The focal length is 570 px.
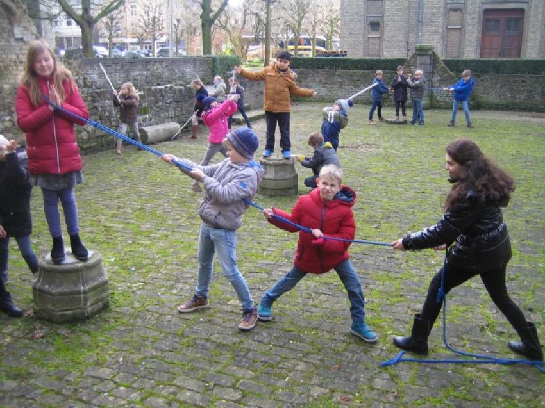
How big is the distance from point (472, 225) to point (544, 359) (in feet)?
4.41

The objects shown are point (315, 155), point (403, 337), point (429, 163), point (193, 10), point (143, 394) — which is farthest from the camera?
point (193, 10)

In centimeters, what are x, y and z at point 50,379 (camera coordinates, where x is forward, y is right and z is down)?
(428, -166, 132)

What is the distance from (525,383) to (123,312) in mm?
3510

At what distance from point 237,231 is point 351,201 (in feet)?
11.2

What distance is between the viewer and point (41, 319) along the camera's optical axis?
5211 millimetres

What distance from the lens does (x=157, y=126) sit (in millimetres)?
16172

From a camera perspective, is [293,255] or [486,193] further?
[293,255]

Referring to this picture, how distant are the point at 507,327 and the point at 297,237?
3.14 meters

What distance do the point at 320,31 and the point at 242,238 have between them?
64462 millimetres

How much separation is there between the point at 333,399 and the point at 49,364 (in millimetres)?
2226

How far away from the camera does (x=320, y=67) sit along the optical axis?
29.6 meters

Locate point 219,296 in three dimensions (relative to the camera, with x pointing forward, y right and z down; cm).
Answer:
(579, -54, 94)

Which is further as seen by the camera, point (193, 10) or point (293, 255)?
point (193, 10)

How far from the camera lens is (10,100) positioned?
12.4 meters

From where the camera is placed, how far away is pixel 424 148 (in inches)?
594

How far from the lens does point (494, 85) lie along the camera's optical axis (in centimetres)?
2647

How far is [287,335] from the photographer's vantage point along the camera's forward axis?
500cm

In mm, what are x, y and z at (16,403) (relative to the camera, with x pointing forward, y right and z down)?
(3994, -1787, 1395)

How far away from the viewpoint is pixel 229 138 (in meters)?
4.86

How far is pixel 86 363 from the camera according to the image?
4.50m

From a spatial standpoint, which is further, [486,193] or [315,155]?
[315,155]

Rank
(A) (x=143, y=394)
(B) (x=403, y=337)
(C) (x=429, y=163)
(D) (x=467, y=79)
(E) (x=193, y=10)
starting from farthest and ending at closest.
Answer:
(E) (x=193, y=10), (D) (x=467, y=79), (C) (x=429, y=163), (B) (x=403, y=337), (A) (x=143, y=394)
